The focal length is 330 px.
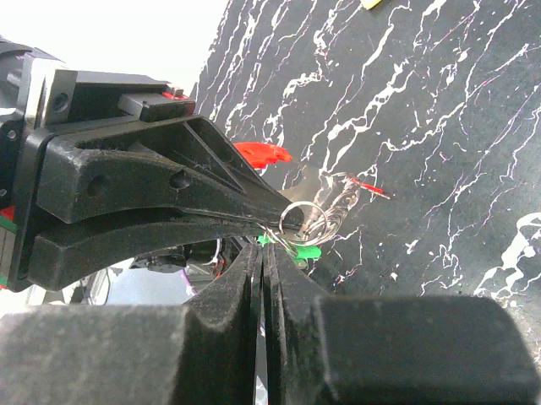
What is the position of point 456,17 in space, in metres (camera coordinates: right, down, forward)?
(0.177, -0.180, 0.314)

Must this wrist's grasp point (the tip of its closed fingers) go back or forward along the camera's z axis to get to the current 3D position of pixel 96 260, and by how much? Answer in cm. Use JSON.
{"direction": "back", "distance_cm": 3.1}

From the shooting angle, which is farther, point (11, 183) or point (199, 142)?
point (199, 142)

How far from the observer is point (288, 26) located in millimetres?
471

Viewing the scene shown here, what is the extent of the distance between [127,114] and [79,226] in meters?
0.052

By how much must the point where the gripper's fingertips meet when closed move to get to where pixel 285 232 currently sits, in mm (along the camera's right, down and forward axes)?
(15, -4, 14)

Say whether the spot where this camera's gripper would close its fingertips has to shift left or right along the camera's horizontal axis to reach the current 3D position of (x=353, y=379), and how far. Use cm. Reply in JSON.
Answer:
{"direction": "right", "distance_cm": 1.7}

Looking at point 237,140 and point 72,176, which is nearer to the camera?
point 72,176

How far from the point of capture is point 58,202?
95mm

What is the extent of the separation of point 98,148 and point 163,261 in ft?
1.115

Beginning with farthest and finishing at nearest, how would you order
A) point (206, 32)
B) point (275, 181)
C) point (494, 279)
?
point (206, 32)
point (275, 181)
point (494, 279)

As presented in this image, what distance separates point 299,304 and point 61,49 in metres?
0.631

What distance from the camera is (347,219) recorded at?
37.6cm

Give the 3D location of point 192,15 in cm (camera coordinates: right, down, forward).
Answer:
(-14.2, -34.4, 59.6)

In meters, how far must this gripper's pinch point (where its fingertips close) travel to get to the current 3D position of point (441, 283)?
0.228

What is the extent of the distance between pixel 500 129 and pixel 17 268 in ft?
1.109

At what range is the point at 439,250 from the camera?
30.4 centimetres

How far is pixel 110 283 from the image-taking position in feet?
2.665

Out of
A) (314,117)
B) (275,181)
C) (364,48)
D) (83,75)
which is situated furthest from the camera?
(275,181)

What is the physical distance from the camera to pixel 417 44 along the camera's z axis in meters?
0.338

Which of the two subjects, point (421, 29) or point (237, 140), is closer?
point (421, 29)

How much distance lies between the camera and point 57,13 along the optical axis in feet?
1.640

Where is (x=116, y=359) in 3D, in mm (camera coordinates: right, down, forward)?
(-14, 14, 30)

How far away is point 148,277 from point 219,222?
59.4 cm

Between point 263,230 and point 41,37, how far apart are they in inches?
21.98

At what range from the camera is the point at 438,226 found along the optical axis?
30.7cm

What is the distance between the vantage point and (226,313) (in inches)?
2.79
